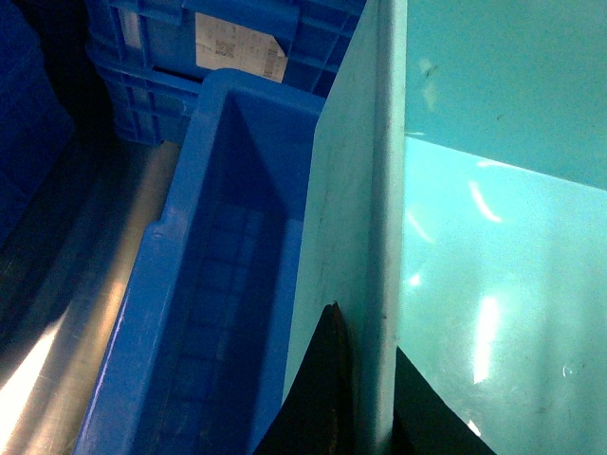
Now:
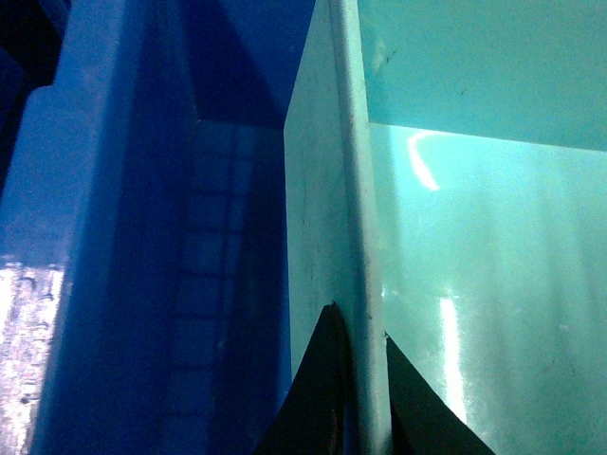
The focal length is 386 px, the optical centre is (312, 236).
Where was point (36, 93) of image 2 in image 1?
[143, 231]
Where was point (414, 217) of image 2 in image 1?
hidden
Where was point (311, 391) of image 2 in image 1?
on the gripper
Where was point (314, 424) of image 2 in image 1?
on the gripper
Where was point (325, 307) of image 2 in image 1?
on the gripper
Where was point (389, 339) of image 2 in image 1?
on the gripper
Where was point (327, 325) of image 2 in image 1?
on the gripper
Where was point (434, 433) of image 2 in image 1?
on the gripper
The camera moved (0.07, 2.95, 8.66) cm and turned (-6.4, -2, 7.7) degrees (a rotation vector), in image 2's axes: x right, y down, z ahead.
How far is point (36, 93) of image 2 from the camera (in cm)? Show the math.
Match in image 1: (143, 231)
Lens distortion: small
Corrected for the turn = (143, 231) rotated by (6.4, 2, -7.7) degrees = (156, 210)
Parallax in x = 156 − 36 = 120 px
Pixels from centre = 156 − 312 = -156 px
Depth = (focal length × move right − pixels from centre × move ahead) / parallax = (386 × 0.07 − (-156) × 8.66) / 120 = (27.02 − (-1350.96)) / 120 = 1377.98 / 120 = 11.5 cm
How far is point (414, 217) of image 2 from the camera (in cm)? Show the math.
Match in image 1: hidden, so can't triangulate
Depth ≈ 19.7 cm
